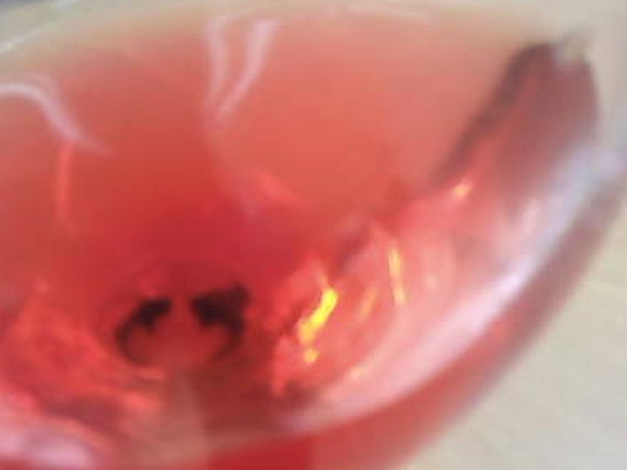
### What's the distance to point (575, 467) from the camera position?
About 9.2 inches

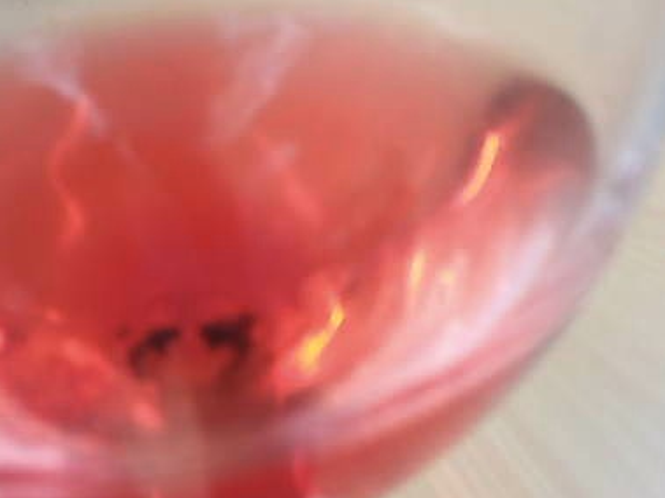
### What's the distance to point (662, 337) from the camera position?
About 10.9 inches

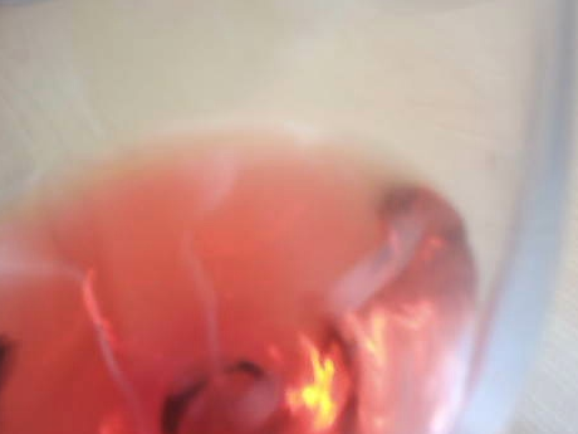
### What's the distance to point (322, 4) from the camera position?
About 18.7 inches

